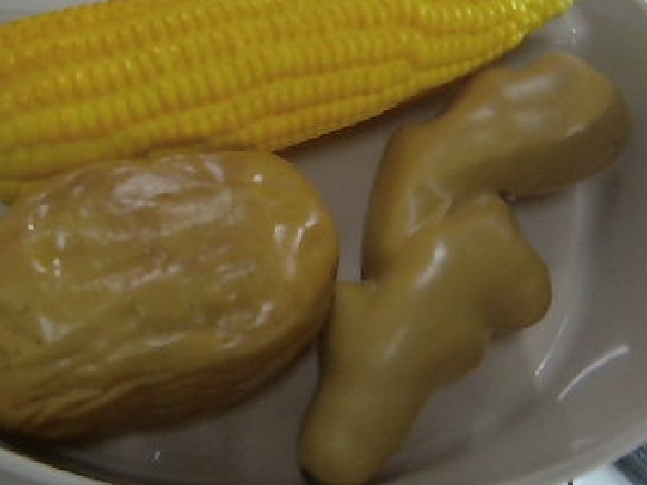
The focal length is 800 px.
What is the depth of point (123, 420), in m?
0.156
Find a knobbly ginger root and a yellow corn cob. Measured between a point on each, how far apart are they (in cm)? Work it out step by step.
Knobbly ginger root: pixel (456, 279), depth ≈ 17.6 cm
Yellow corn cob: pixel (281, 55), depth ≈ 17.9 cm
Difference in the image plane ≈ 6.3 cm
Depth difference = 17.9 − 17.6 = 0.3 cm
Distance = √(difference in the image plane² + depth difference²) = √(6.3² + 0.3²) = 6.3 cm
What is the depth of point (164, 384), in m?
0.149
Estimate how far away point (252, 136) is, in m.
0.179
